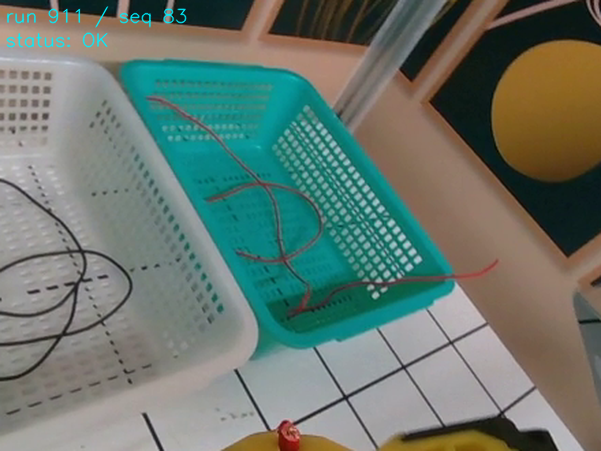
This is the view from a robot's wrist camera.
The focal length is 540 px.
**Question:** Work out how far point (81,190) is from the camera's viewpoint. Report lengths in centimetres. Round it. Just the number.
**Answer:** 54

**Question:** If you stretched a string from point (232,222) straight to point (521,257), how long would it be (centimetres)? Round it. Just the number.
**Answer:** 42

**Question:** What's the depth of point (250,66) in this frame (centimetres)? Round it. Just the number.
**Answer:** 66

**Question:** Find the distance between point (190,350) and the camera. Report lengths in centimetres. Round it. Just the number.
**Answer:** 44

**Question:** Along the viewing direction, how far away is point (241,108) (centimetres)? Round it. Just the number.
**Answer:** 69

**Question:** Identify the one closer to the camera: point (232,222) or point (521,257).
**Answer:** point (232,222)

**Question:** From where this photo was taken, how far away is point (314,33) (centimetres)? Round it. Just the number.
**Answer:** 78

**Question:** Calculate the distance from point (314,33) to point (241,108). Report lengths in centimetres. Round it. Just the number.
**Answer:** 18

